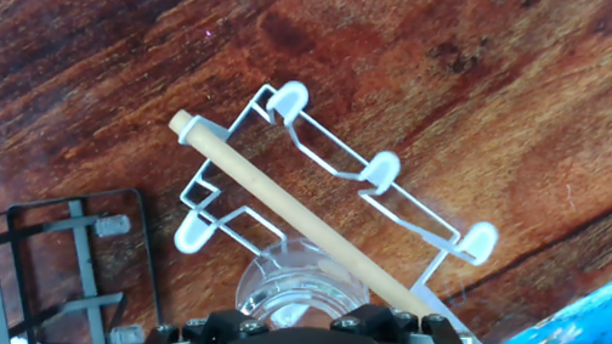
The image puts the surface at x=402, y=84 at a depth of 52.4cm.
Going straight from the surface at x=424, y=206 to the surface at x=243, y=96 covers 20.2cm.
From the viewpoint of this photo, the surface at x=395, y=141 is 52.6cm away.
The estimated depth of the surface at x=424, y=206 from the camera is 52.8cm.
The camera depth at the surface at x=243, y=96 is 52.2cm.
The surface at x=183, y=242 has a depth from the camera of 35.4cm.
Between the surface at x=402, y=84 and the surface at x=156, y=265, the distance is 29.3cm.
From the lens, the surface at x=156, y=265 is about 52.6cm away.
